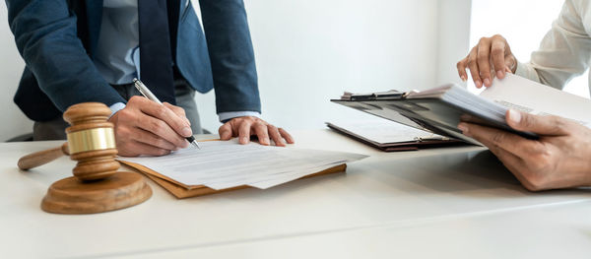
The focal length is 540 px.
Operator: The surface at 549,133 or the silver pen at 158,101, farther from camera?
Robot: The silver pen at 158,101.
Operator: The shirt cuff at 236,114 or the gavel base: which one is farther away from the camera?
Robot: The shirt cuff.
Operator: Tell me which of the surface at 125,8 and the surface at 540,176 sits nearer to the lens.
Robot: The surface at 540,176.
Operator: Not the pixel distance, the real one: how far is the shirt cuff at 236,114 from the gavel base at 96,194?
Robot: 46.9 cm.
